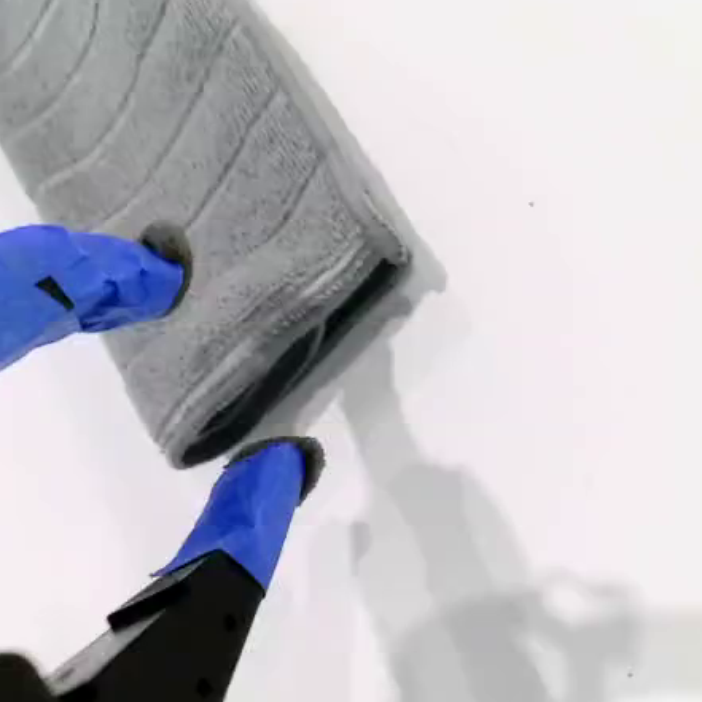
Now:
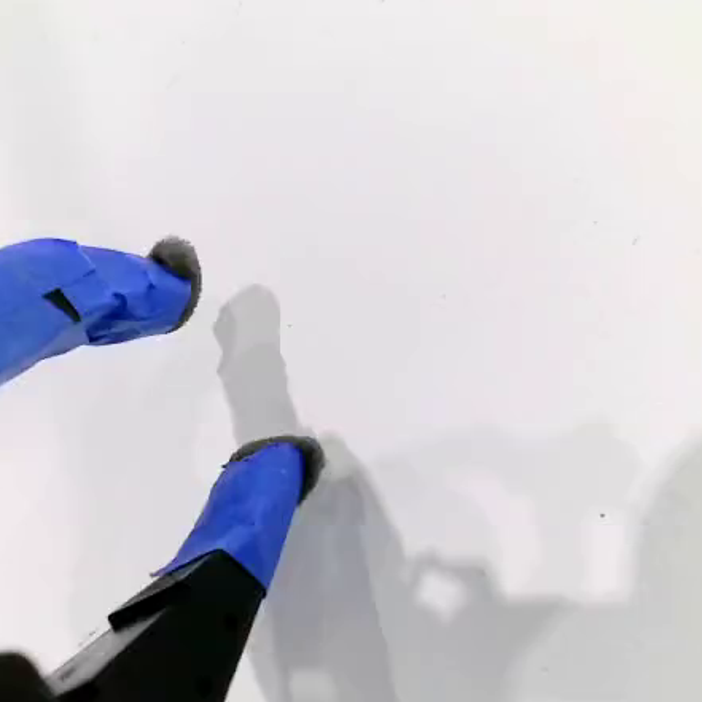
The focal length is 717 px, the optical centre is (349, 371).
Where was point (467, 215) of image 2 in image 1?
[439, 455]
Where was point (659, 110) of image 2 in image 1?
[546, 369]
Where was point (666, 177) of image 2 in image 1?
[565, 410]
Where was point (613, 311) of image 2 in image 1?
[561, 505]
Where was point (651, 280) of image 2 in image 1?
[579, 480]
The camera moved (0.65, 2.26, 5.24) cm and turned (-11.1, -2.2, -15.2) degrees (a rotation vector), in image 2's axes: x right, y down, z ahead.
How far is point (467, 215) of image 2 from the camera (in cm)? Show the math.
Match in image 1: (439, 455)
Lens distortion: small
Without the rotation = (439, 455) rotated by (11.1, 2.2, 15.2) degrees = (459, 342)
Shift in y = 342 - 215 = 127 px
Pixels from centre = 342 - 371 = -29 px
Depth = (focal length * move down - pixels from centre * move ahead) / shift = (717 * 2.26 - (-29) * 5.24) / 127 = (1620.42 - (-151.96)) / 127 = 1772.38 / 127 = 14.0 cm
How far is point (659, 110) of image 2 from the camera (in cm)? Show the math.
Match in image 1: (546, 369)
Lens distortion: small
Without the rotation = (546, 369) rotated by (11.1, 2.2, 15.2) degrees = (590, 286)
Shift in y = 286 - 110 = 176 px
Pixels from centre = 286 - 371 = -85 px
Depth = (focal length * move down - pixels from centre * move ahead) / shift = (717 * 2.26 - (-85) * 5.24) / 176 = (1620.42 - (-445.4)) / 176 = 2065.82 / 176 = 11.7 cm
